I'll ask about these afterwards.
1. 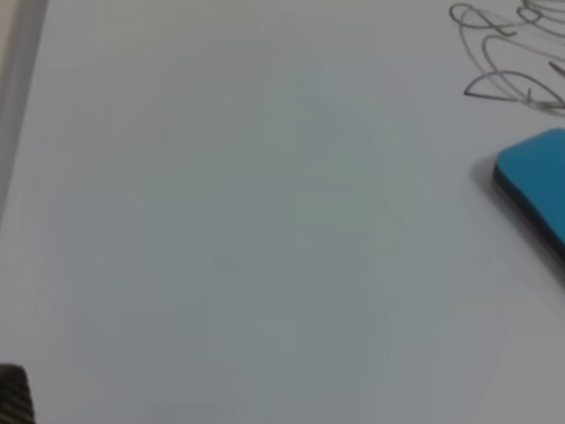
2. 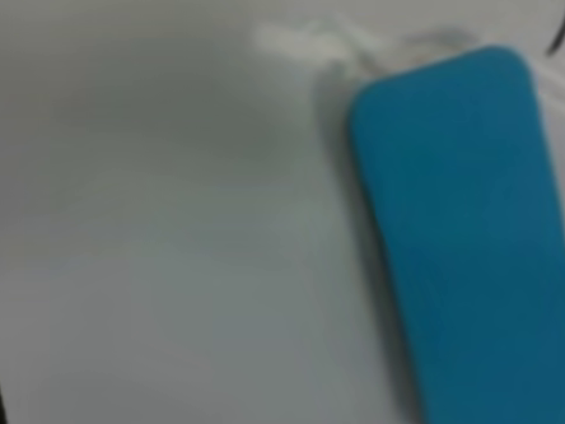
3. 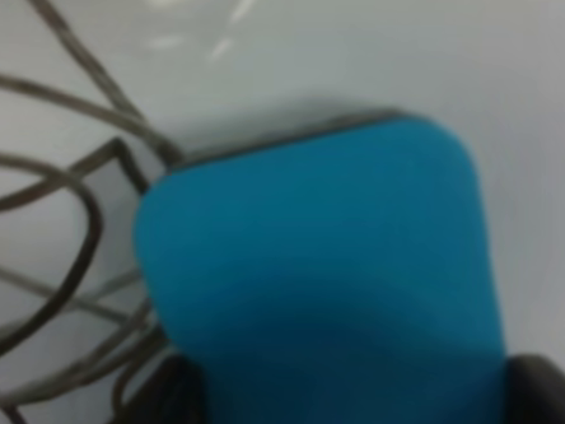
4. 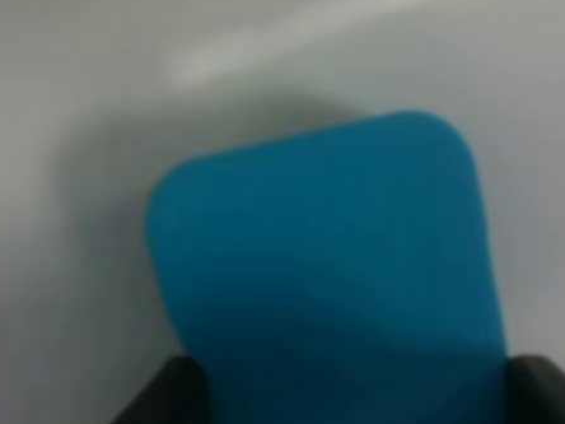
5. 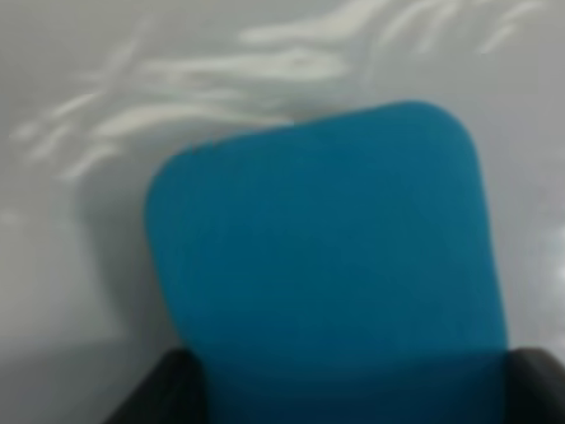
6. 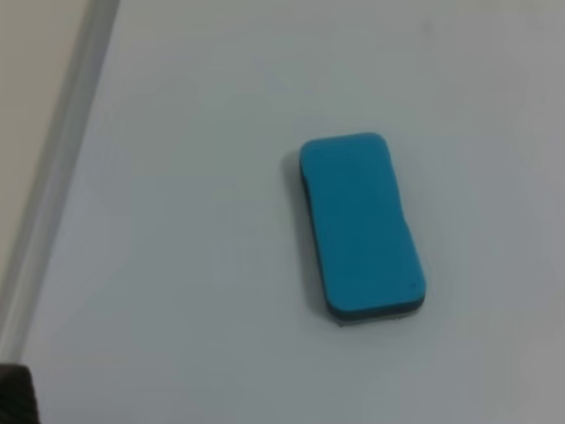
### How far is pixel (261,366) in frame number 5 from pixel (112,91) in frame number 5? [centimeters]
4.5

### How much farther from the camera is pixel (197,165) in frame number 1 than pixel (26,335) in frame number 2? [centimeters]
24.2

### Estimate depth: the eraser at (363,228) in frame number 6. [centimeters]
37.2

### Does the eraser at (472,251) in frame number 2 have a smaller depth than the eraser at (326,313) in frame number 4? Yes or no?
No.

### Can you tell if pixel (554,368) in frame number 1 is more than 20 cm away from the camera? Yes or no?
Yes.

